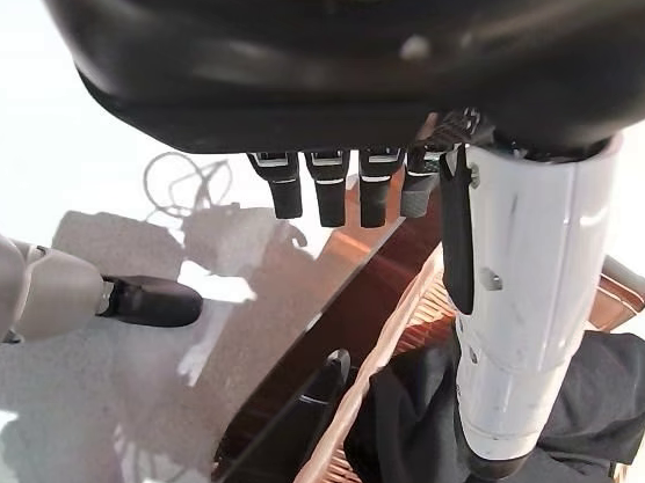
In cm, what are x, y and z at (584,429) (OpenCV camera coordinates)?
(16.5, 11.8, 22.2)

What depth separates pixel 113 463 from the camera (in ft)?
1.591

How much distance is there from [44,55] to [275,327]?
1.548 feet

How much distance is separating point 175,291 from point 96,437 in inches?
7.85

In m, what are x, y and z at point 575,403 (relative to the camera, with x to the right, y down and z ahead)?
(0.153, 0.098, 0.213)

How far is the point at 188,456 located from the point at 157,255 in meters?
0.275

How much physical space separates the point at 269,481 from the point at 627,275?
438 millimetres

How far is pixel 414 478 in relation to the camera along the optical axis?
7.39 inches

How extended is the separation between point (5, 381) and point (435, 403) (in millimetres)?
512

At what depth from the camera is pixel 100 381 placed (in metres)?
0.494

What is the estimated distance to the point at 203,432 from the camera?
1.714ft

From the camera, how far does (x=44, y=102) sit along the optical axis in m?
0.507

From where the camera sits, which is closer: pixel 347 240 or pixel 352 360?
pixel 352 360

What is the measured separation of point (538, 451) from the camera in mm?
234

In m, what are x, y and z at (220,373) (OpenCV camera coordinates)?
(-0.144, 0.189, 0.542)

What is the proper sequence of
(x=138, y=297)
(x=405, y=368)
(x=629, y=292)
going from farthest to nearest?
1. (x=138, y=297)
2. (x=629, y=292)
3. (x=405, y=368)

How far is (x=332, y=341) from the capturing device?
1.300 feet

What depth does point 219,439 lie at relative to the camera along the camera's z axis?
52.7cm

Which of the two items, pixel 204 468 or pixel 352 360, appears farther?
pixel 204 468

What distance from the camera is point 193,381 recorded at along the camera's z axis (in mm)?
529

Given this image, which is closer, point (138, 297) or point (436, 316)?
point (436, 316)

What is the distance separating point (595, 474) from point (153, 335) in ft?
1.645

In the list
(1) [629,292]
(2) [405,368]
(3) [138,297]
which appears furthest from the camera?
(3) [138,297]
